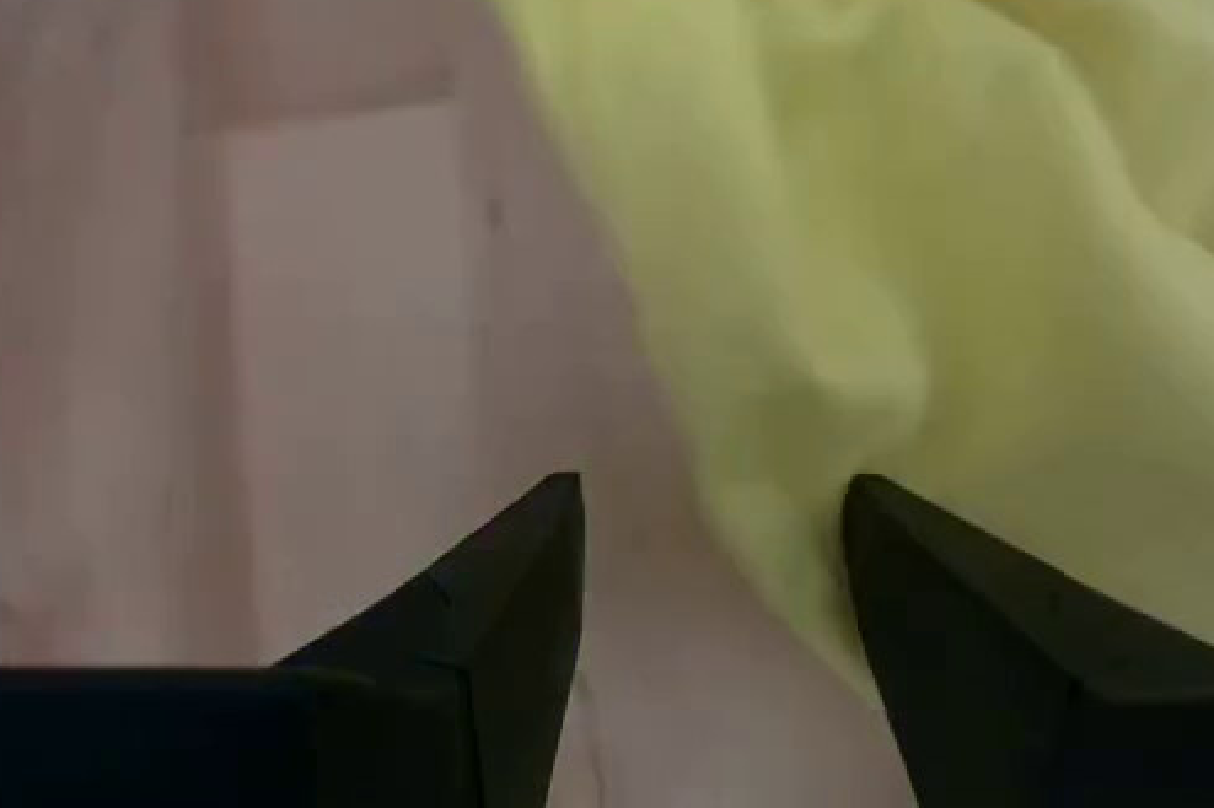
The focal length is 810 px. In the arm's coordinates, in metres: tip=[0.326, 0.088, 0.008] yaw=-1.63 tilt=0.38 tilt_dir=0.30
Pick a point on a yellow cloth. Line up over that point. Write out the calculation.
Yellow cloth: at (994, 160)
Where the gripper would land: (717, 493)
Offset right in the image ~ 0.039 m
Offset up in the image ~ 0.048 m
Image right, in the arm's axes = (cos(yaw), sin(yaw)) = (cos(-1.63), sin(-1.63)) = (-0.059, -0.998)
Image up, in the arm's axes = (-sin(yaw), cos(yaw)) = (0.998, -0.059)
Move = offset right * image right + offset up * image up = 0.039 * (-0.059, -0.998) + 0.048 * (0.998, -0.059) = (0.046, -0.042) m
Goal = tip + move = (0.326, 0.088) + (0.046, -0.042) = (0.372, 0.046) m
Length of the move = sqrt(0.046**2 + (-0.042)**2) = 0.062 m
Lined up before moving (within 0.02 m)? 0.062 >= 0.02, so no
